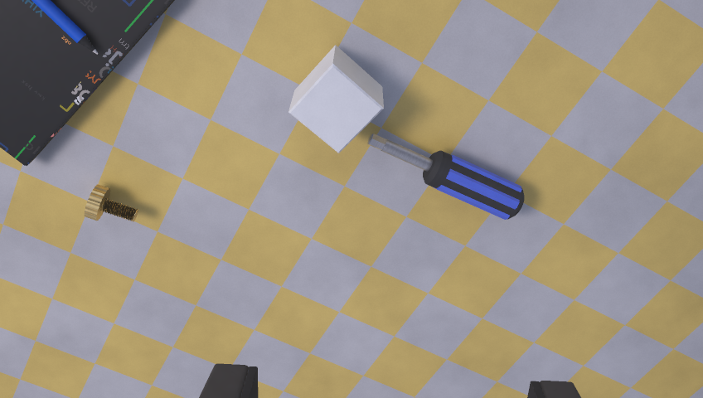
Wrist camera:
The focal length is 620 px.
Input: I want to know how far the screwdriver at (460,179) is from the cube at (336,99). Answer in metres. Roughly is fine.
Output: 0.10
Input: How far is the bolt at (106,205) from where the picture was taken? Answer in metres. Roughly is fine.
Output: 0.43
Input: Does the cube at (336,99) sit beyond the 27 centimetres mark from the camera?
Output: yes
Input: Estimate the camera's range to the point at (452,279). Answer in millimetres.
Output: 470
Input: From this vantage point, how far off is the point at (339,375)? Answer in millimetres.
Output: 521
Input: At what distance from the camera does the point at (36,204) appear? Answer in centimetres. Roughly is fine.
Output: 44
